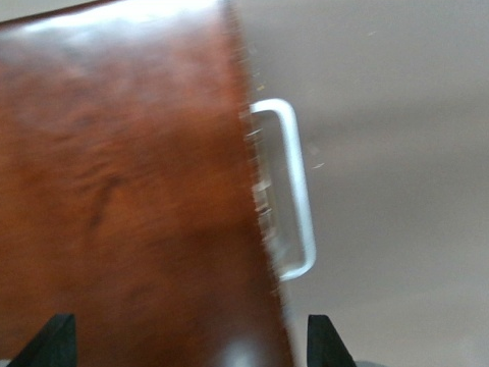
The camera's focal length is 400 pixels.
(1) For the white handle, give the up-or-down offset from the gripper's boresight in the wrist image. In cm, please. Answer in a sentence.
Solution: Moving 11.7cm up aligns it.
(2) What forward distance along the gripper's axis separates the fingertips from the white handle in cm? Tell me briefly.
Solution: Close to 32.5cm.
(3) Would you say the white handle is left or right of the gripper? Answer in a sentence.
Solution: Pretty sure it's right.
